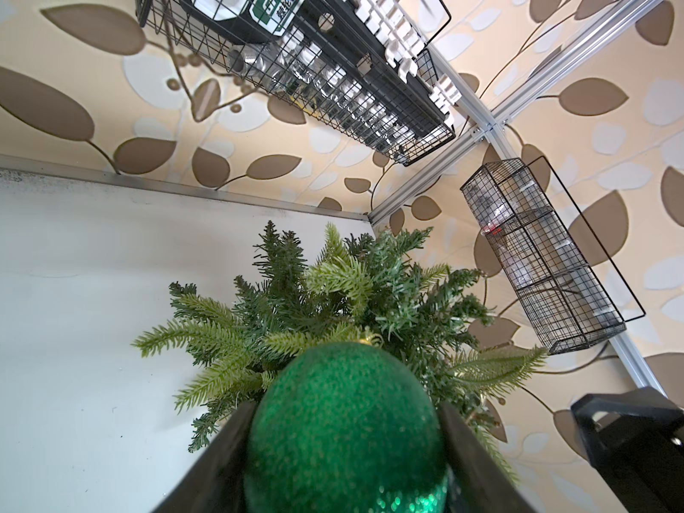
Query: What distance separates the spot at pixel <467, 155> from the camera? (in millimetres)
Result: roughly 762mm
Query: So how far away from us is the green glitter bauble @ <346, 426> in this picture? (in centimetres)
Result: roughly 6.7cm
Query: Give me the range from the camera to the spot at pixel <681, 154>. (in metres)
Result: roughly 0.499m
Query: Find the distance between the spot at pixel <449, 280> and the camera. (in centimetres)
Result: roughly 21.9cm
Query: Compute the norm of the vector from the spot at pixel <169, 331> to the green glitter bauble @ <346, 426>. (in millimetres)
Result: roughly 175mm
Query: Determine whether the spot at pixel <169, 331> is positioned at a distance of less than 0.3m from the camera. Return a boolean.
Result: true
